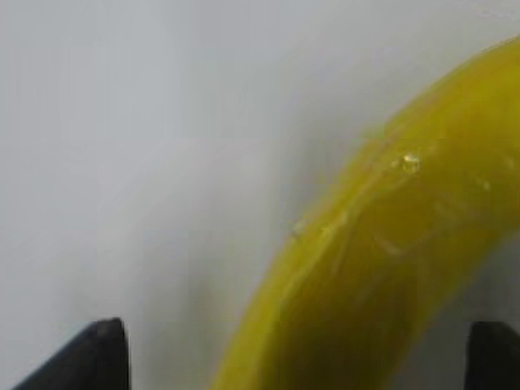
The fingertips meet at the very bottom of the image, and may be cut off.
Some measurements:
Input: Left or right: where is the banana @ x=423, y=252 relative to the jaws? Answer in a sentence.
Output: For the banana @ x=423, y=252, it's right.
Input: Measured only along the gripper's pointing direction, how far away from the fingertips is the banana @ x=423, y=252 in inches? Tell me briefly.
Output: 1.0 inches more.
